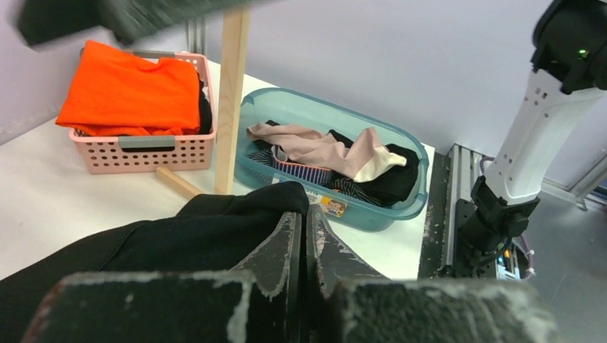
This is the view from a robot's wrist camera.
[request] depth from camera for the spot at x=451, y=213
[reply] 0.652 meters
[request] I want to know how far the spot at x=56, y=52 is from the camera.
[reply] 0.581 meters
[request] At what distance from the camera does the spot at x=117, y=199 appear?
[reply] 0.523 meters
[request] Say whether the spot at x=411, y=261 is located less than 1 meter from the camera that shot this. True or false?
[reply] True
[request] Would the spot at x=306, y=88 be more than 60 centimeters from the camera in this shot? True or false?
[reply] True
